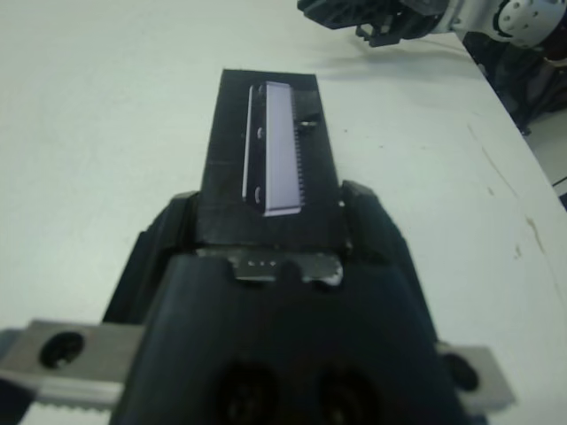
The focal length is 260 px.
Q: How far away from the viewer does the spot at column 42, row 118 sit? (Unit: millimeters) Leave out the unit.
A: 190
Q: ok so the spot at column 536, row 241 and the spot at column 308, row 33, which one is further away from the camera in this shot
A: spot at column 308, row 33
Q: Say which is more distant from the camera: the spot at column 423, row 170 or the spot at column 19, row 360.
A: spot at column 423, row 170
